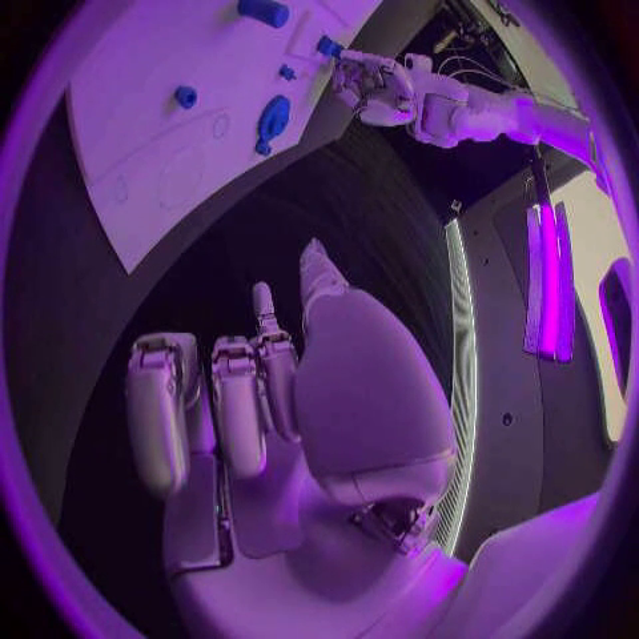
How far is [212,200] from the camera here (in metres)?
0.239

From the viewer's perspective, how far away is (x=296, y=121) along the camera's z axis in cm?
25.8

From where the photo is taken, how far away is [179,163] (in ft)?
0.396

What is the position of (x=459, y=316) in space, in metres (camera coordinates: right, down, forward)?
(1.405, -0.023, 1.389)

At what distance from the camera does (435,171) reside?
5.780 ft

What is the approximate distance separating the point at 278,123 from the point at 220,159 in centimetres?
9.5

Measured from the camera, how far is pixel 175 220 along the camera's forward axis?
16.9cm

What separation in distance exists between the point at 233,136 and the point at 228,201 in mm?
128

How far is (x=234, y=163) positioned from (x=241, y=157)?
14 mm

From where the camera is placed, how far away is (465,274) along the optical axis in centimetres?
151.3

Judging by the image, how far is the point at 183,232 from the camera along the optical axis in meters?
0.209

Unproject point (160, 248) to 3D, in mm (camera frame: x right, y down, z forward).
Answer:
(-200, -74, 174)

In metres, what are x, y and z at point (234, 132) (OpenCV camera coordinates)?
(-0.098, -0.184, 0.161)

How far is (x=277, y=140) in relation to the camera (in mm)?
258

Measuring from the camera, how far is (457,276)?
62.47 inches
